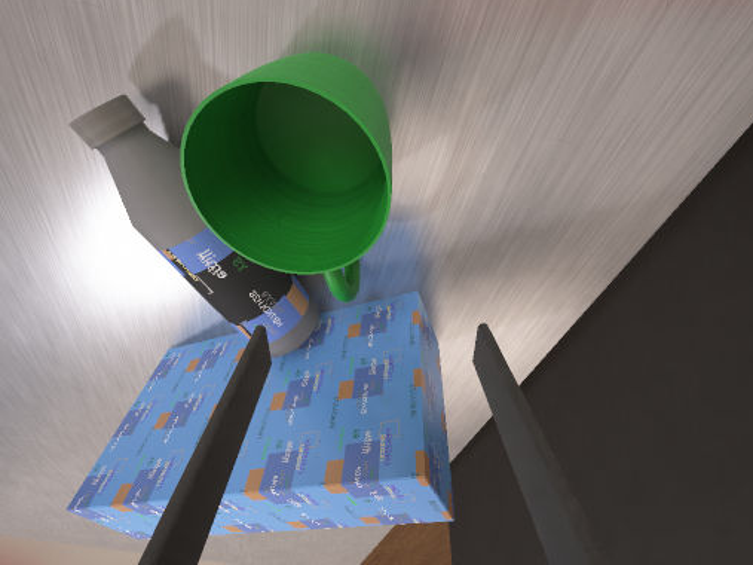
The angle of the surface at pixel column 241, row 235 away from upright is 0°.
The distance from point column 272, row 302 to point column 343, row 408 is 7.9cm.
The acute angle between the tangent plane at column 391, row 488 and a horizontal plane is 1°.
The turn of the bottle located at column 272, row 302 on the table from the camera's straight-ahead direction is 29°.
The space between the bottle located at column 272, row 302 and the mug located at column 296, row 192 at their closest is 2.2cm.
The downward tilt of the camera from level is 49°.
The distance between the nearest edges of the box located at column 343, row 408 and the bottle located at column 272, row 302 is 1.4cm.
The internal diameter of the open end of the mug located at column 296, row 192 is 8.0cm.
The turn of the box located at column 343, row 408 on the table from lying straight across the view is 21°.
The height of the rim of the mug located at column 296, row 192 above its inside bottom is 7.5cm.
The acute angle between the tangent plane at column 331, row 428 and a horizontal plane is 90°.
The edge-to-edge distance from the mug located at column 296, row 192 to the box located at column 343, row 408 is 4.9cm.
